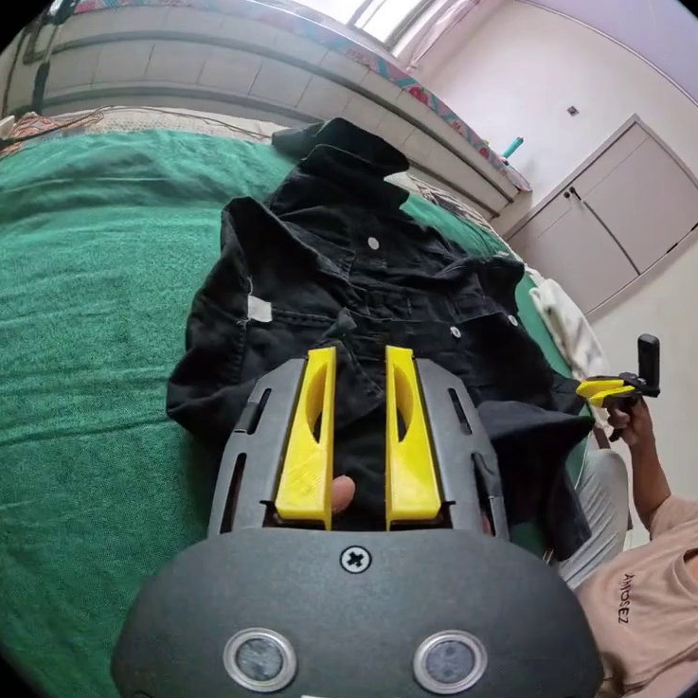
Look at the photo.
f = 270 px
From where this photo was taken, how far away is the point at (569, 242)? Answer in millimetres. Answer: 1736 mm
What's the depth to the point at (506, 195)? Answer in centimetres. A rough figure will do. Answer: 197 cm
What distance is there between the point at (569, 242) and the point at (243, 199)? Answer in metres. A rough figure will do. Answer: 2.65 m
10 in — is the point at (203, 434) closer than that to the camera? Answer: yes
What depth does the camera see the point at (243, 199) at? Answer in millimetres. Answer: 214 mm
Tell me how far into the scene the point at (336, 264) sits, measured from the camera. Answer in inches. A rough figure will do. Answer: 12 in
